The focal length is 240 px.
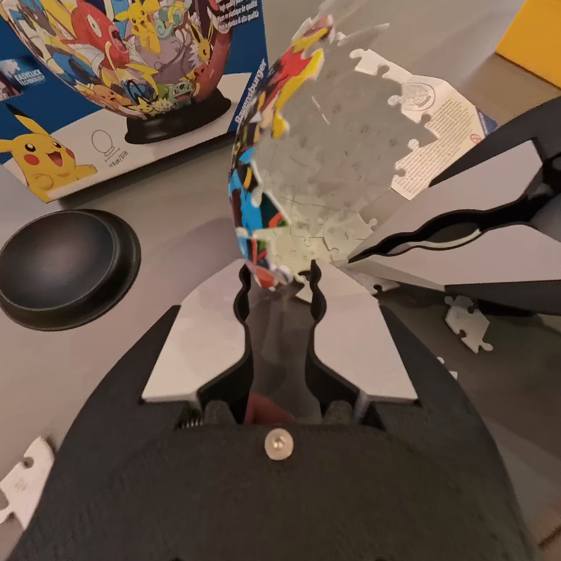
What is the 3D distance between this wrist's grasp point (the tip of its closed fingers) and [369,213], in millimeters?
100

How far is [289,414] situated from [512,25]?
45.5 cm

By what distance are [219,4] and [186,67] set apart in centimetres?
4.0

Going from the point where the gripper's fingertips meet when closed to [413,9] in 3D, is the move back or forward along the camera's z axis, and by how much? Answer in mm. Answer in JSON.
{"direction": "forward", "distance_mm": 167}

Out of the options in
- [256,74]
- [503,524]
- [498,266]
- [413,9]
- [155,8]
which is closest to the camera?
[503,524]

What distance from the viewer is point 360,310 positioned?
3.53 inches

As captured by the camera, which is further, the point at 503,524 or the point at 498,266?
the point at 498,266

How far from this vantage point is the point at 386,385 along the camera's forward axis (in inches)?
2.51

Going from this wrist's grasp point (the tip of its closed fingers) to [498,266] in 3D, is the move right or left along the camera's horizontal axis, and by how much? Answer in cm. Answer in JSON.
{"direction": "right", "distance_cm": 9.7}

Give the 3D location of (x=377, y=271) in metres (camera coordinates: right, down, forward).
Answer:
(0.062, -0.006, 0.151)

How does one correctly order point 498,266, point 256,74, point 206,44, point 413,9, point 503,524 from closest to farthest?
point 503,524 → point 498,266 → point 206,44 → point 256,74 → point 413,9

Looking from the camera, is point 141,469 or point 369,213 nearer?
point 141,469

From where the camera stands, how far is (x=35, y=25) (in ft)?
0.383

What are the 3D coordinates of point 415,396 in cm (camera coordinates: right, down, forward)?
(3.5, 3.0, 6.1)

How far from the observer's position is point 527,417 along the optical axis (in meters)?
0.147

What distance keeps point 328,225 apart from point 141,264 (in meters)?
0.139

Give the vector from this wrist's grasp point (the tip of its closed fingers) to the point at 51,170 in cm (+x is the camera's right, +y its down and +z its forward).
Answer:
(-15.1, -6.2, 1.3)

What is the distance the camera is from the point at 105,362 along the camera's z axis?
0.145 meters

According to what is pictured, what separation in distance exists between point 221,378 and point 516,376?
19.8cm

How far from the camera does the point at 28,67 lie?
0.124 meters

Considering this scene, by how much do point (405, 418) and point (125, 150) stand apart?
0.221 metres

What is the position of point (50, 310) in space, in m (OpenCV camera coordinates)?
(-0.139, 0.018, 0.142)

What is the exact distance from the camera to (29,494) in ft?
0.393

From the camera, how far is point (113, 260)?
15.5cm

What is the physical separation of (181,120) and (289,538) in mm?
225

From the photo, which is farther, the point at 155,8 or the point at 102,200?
the point at 102,200

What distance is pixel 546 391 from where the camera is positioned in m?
0.154
